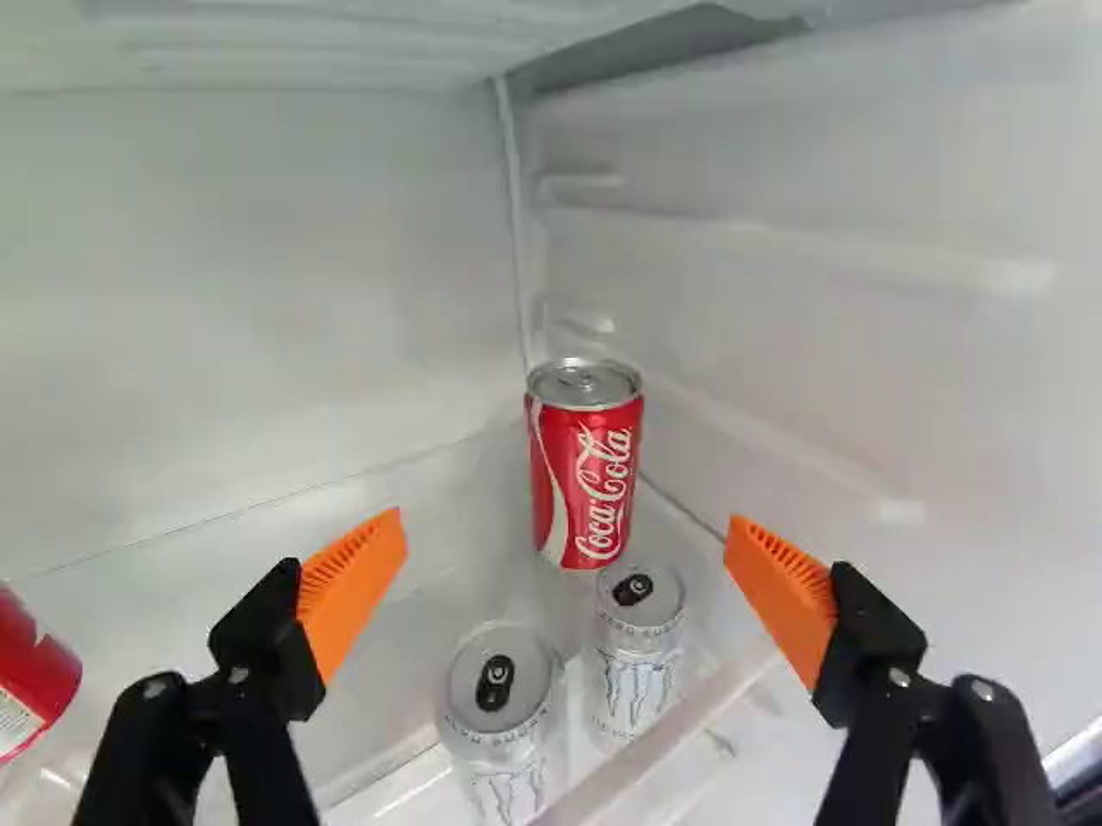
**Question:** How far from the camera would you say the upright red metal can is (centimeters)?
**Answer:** 19

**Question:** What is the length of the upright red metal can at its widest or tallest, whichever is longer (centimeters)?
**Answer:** 11

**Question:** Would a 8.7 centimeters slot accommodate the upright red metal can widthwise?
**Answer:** Yes

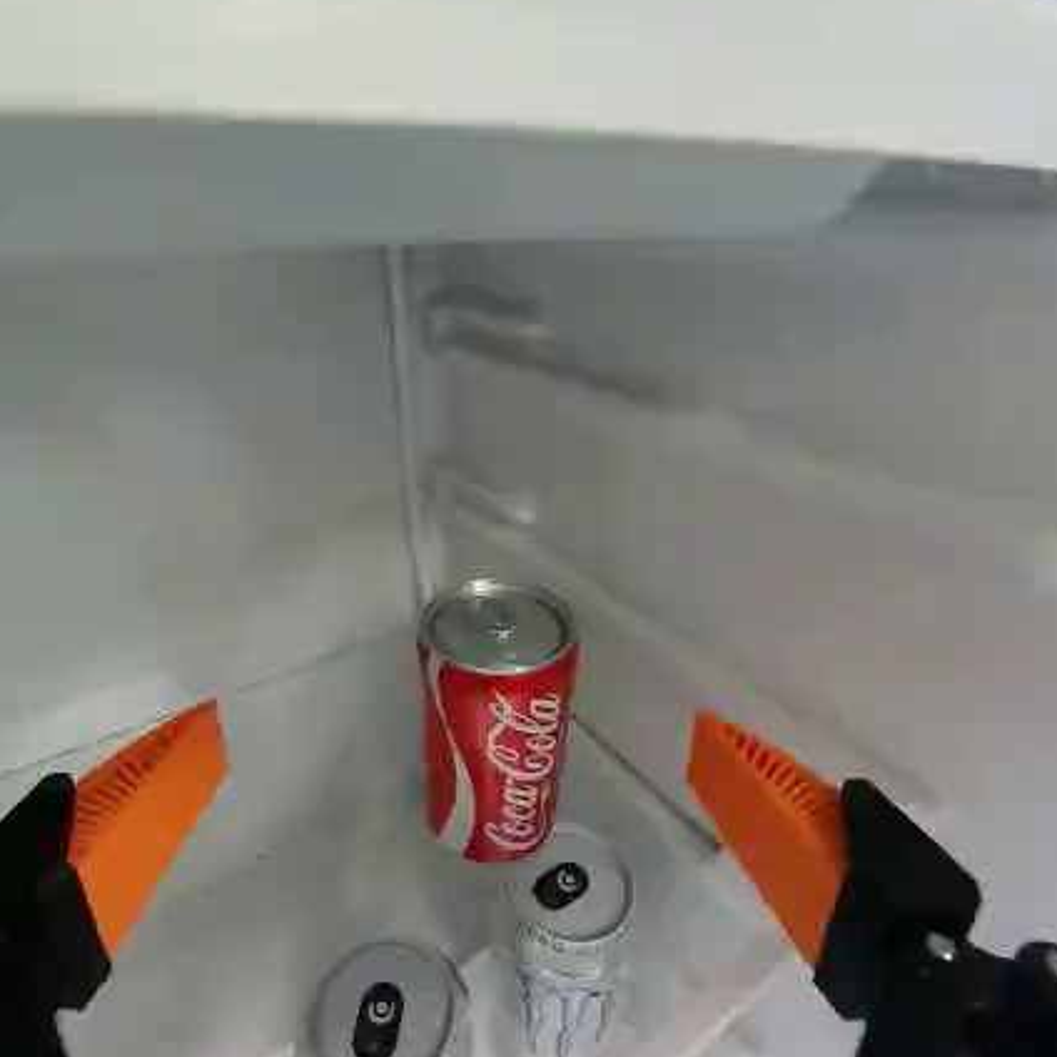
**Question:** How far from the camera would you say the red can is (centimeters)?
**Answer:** 20

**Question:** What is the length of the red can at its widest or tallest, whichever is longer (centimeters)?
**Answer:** 11

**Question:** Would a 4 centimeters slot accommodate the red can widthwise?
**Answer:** No

